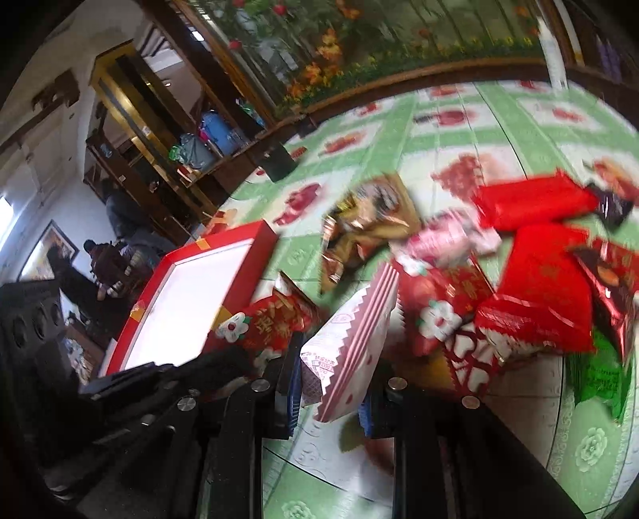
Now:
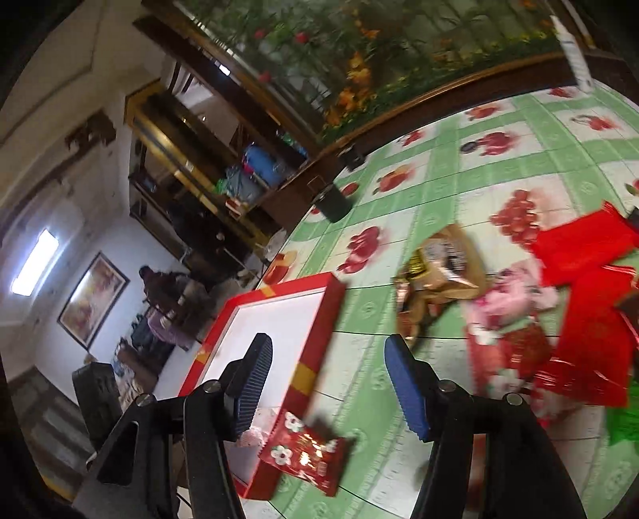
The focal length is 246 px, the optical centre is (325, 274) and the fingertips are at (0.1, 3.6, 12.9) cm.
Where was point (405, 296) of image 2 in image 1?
[332, 235]
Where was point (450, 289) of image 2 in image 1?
[380, 228]
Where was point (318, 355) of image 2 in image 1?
[242, 303]
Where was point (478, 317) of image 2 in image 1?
[409, 257]
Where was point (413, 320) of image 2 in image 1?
[338, 259]
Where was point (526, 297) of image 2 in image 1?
[463, 236]
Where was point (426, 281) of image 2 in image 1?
[355, 219]
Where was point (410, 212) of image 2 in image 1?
[352, 170]
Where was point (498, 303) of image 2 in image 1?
[432, 241]
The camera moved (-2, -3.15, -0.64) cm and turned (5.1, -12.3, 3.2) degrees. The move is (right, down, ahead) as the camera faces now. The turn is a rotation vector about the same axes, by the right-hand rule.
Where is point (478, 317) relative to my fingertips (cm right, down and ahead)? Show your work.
Same point in image 1: (409, 257)
Lens distortion: too large to triangulate
Depth ~ 14.3 cm
Right of the camera ~ 10.4 cm
Down from the camera ~ 3.0 cm
From the fingertips = (right, down, depth) - fingertips = (10.4, 3.0, 14.3) - (0.1, 3.6, 12.9) = (10.3, -0.6, 1.4) cm
Is that point where the fingertips would close? no
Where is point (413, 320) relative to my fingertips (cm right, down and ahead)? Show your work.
Same point in image 1: (338, 259)
Lens distortion: too large to triangulate
Depth ~ 17.3 cm
Right of the camera ~ 6.5 cm
Down from the camera ~ 3.4 cm
From the fingertips = (right, down, depth) - fingertips = (6.5, 3.4, 17.3) - (0.1, 3.6, 12.9) = (6.4, -0.2, 4.4) cm
Is that point where the fingertips would close? no
